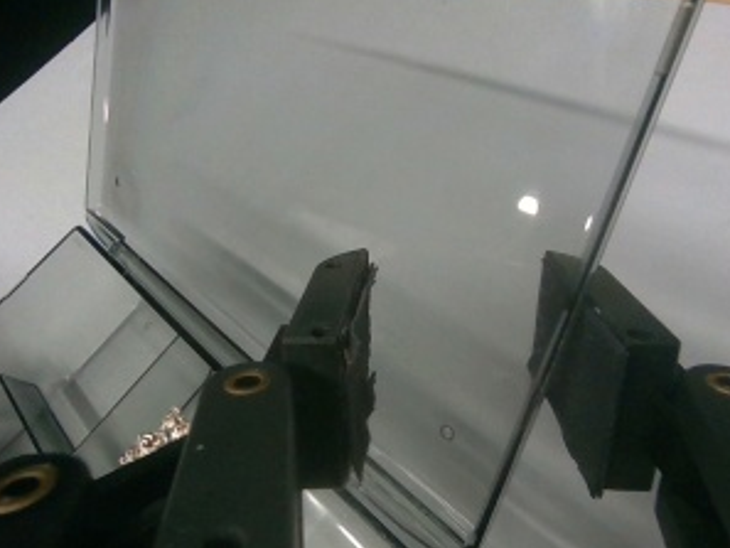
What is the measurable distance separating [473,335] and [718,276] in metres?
0.075

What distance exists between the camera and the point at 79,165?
1.058 ft

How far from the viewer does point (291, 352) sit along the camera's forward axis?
7.5 centimetres

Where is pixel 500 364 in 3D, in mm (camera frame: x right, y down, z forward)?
(42, 28, 163)

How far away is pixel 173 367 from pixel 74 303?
0.049m

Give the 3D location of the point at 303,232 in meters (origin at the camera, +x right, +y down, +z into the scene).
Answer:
(-0.025, -0.017, 0.224)

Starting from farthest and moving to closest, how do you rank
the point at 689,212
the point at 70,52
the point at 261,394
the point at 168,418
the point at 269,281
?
the point at 70,52
the point at 269,281
the point at 168,418
the point at 689,212
the point at 261,394

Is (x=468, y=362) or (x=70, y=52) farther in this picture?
(x=70, y=52)

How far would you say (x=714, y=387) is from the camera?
0.064 meters

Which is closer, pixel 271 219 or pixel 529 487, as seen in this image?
pixel 529 487

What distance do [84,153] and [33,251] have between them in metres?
0.071

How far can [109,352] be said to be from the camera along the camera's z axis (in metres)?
0.229

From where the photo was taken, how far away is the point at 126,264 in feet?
0.603

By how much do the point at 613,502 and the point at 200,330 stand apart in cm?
12.0

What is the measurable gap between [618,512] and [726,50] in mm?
173

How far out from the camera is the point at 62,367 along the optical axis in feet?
0.758

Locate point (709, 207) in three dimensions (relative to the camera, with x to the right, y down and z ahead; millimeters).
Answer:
(109, -21, 162)

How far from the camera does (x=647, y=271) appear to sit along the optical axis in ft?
0.520

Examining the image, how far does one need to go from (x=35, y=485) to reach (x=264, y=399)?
0.98 inches

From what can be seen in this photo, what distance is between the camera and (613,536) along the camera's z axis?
0.128 metres

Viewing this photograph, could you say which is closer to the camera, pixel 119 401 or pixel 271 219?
pixel 119 401

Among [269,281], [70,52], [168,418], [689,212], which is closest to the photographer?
[689,212]

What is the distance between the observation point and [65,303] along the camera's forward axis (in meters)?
0.215
